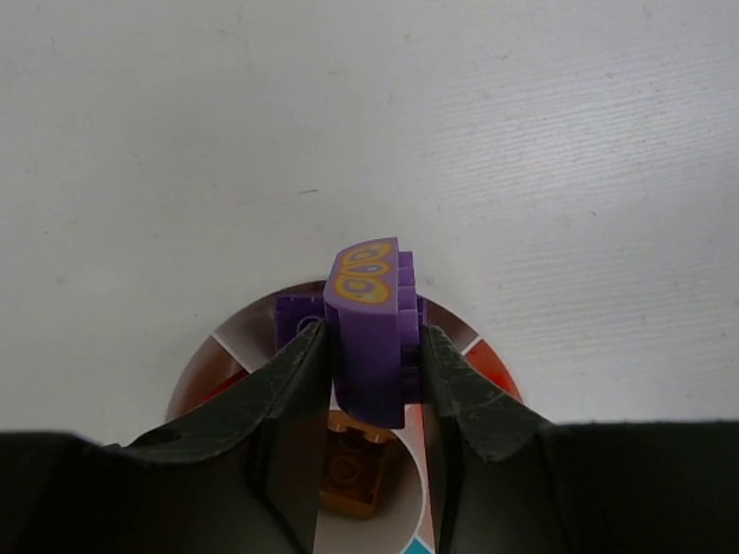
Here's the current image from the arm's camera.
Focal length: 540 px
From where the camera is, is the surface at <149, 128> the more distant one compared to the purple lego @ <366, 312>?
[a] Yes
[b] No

a

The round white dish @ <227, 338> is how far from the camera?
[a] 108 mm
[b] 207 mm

b

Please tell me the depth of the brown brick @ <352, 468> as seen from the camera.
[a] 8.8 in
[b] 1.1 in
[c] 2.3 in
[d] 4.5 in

a

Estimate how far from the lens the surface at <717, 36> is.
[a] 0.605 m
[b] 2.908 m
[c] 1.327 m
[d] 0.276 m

d

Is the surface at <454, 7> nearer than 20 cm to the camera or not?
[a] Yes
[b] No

b

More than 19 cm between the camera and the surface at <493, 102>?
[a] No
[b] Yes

b

